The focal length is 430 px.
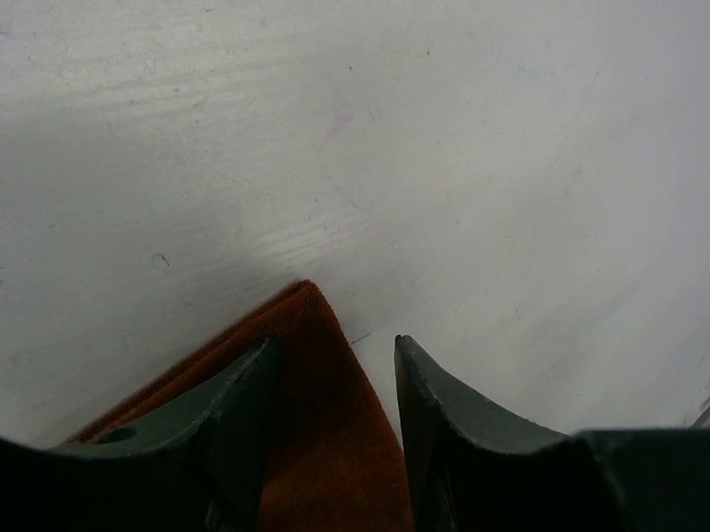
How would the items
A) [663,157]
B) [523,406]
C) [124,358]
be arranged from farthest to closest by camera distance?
[663,157] > [523,406] > [124,358]

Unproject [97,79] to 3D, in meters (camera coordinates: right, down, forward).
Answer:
(-0.070, -0.050, 0.113)

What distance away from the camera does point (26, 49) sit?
0.104 m

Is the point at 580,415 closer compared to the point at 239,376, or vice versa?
the point at 239,376

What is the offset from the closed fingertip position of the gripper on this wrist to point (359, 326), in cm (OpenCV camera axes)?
(0.7, -0.1, 2.8)

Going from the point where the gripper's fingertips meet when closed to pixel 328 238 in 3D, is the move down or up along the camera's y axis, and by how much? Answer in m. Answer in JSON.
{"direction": "up", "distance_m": 0.036}

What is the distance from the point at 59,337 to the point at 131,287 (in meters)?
0.023

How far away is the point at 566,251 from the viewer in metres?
0.240

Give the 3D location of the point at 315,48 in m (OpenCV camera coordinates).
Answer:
(-0.015, -0.073, 0.141)

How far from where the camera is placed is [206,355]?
14.4 cm

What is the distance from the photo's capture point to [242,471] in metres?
0.097

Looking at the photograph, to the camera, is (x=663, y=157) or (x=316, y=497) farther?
(x=663, y=157)

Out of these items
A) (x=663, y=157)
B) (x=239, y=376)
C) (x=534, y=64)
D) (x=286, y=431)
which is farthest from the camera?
(x=663, y=157)

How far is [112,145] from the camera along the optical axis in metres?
0.118

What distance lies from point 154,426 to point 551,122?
0.696 ft

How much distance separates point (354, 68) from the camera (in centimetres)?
15.0

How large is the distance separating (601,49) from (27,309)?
0.877 feet

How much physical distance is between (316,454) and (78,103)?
0.139m

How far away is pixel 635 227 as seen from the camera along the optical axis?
0.901ft

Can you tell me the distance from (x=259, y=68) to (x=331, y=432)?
0.132 m

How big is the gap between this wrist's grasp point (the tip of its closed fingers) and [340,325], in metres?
0.023

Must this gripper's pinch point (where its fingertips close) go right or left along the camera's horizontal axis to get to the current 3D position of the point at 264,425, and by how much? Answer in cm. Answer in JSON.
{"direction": "left", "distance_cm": 2.0}

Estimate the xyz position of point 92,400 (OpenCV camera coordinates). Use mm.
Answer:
(-81, 40, 129)

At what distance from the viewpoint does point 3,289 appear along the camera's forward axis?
112 mm

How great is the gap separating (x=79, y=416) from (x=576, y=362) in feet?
0.865

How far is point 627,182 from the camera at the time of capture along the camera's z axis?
25.8 cm
